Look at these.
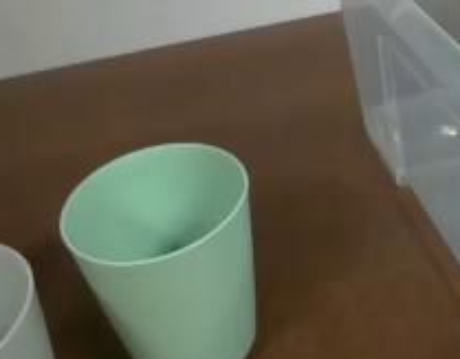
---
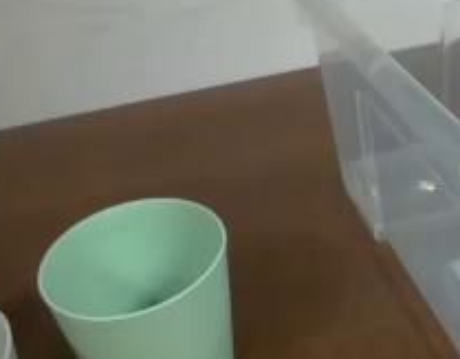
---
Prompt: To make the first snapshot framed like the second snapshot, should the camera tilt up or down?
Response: Up

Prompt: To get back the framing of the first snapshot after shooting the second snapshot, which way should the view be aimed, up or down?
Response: Down

